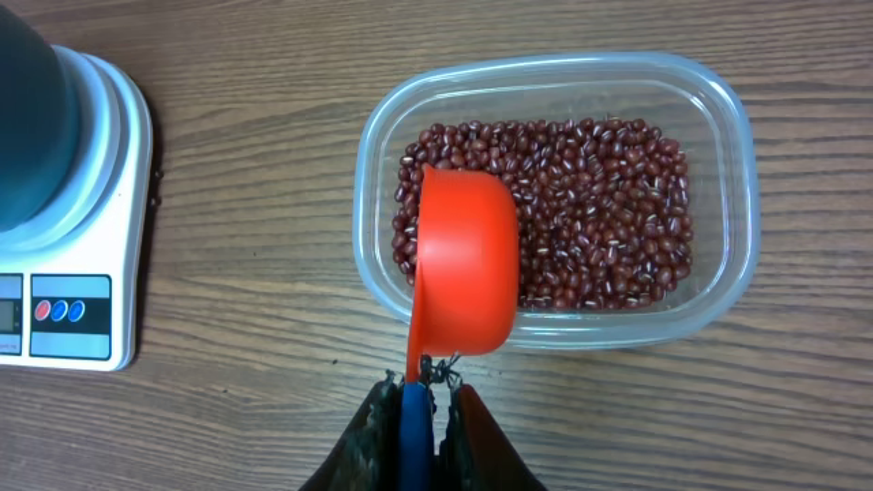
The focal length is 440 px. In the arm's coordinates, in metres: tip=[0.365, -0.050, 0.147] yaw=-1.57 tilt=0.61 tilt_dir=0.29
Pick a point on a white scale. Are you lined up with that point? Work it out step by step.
White scale: at (71, 251)
Going straight down, the gripper lands at: (488, 348)
Gap right in the image ≈ -0.273 m
Gap up in the image ≈ 0.058 m
Image right, in the arm's axes = (cos(yaw), sin(yaw)) = (cos(-1.57), sin(-1.57)) = (0.001, -1.000)
Image up, in the arm's axes = (-sin(yaw), cos(yaw)) = (1.000, 0.001)
Move = gap right * image right + gap up * image up = -0.273 * (0.001, -1.000) + 0.058 * (1.000, 0.001) = (0.058, 0.273) m
Target = tip + move = (0.365, -0.050) + (0.058, 0.273) = (0.423, 0.223) m
Distance to move = sqrt(0.058^2 + 0.273^2) = 0.279 m
Lined up (within 0.02 m)? 0.279 >= 0.02, so no
